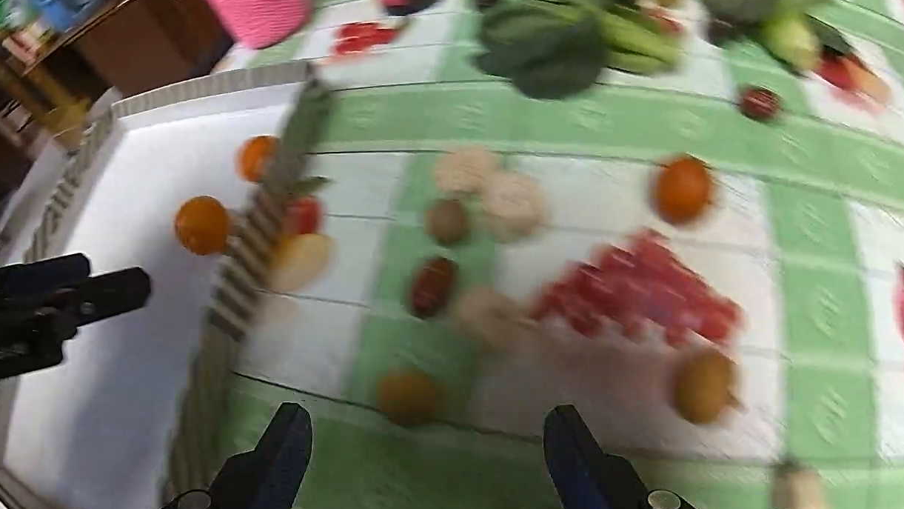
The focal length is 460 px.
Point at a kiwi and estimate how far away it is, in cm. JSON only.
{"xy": [447, 220], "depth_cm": 20.2}
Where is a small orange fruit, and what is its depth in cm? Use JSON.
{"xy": [407, 394], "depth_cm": 17.2}
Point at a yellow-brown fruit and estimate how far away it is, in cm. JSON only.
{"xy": [704, 384], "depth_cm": 13.8}
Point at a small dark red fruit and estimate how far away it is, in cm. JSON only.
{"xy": [760, 101], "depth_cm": 18.7}
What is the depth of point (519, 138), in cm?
23.3
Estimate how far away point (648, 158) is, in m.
0.207
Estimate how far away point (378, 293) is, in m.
0.214
